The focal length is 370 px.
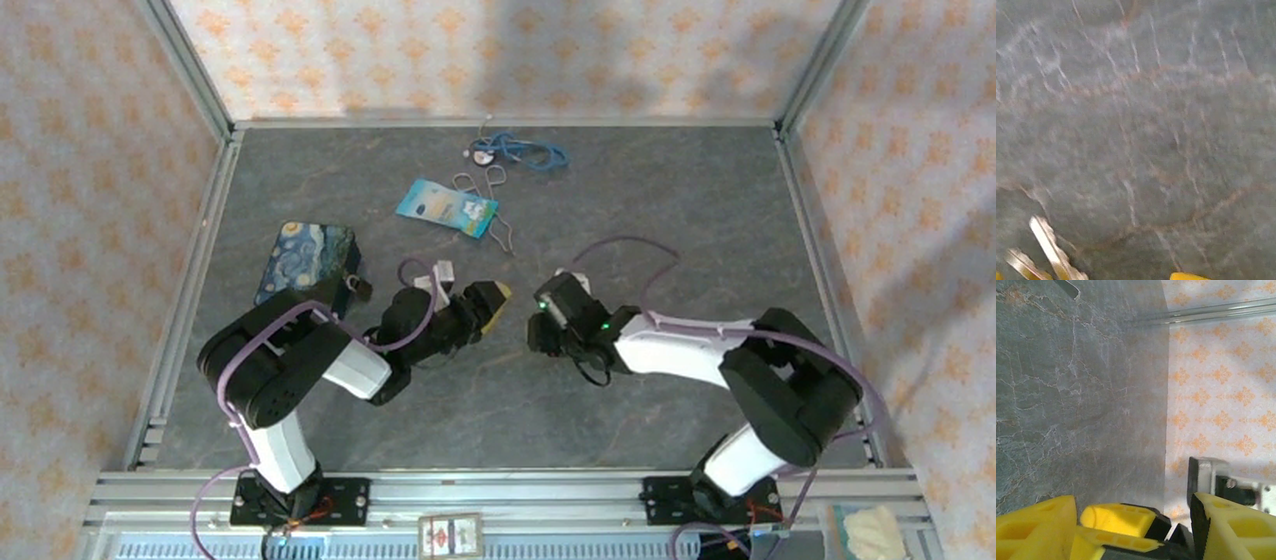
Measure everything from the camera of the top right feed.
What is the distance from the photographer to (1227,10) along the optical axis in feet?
0.331

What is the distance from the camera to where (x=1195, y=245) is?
0.097 m

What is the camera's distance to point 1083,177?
0.102 m

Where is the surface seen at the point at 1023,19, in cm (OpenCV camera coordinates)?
(-3.3, -3.6, 10.7)

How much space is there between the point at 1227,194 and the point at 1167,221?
0.017 meters

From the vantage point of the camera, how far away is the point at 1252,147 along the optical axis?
0.320 ft

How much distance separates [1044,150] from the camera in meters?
0.103

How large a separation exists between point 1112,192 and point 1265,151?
0.040 meters

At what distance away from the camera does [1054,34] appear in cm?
10.6

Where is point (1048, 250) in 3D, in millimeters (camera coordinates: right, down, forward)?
(-25, 31, 101)

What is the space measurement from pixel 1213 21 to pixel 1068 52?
0.131ft

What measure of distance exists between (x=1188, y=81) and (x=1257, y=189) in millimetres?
33

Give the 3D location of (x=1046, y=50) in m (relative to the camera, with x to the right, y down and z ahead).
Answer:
(-0.026, -0.026, 0.106)

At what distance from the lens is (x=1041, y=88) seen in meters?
0.105

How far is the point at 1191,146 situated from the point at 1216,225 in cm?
2.1

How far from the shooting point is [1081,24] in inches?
4.14

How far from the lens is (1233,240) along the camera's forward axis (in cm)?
9.6

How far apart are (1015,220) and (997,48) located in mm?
52
